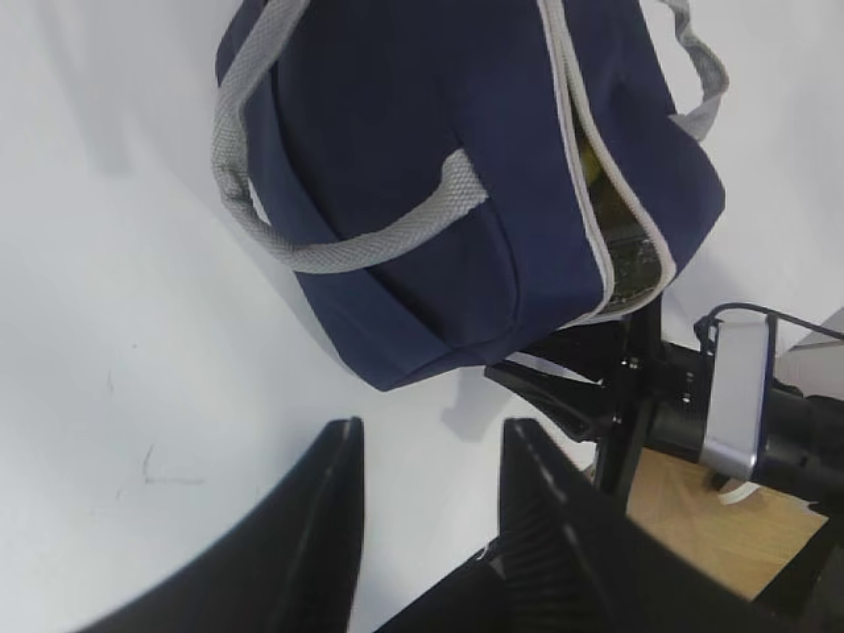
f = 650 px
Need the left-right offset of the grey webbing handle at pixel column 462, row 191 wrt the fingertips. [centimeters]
1.0 to the right
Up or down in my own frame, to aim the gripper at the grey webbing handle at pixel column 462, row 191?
up
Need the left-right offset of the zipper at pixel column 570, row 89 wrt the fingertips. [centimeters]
5.8 to the right
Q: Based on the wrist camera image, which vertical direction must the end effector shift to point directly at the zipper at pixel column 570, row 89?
up
